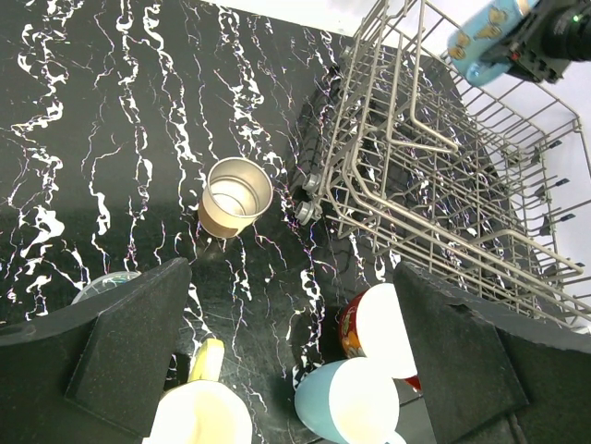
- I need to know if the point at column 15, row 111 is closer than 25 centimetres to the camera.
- no
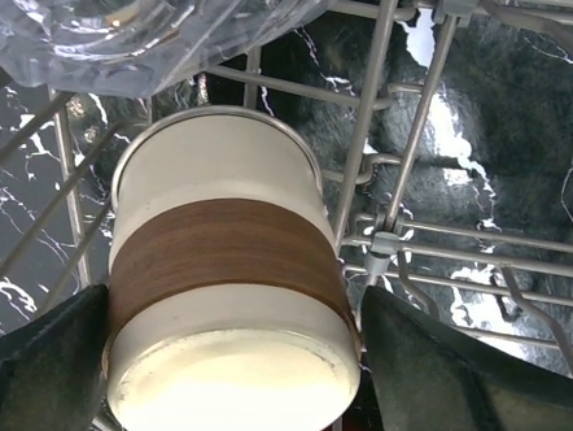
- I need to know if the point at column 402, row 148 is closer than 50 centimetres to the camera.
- yes
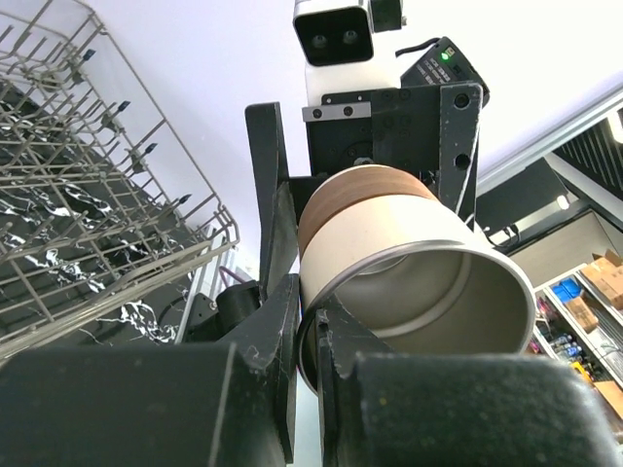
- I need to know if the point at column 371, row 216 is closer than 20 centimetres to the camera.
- yes
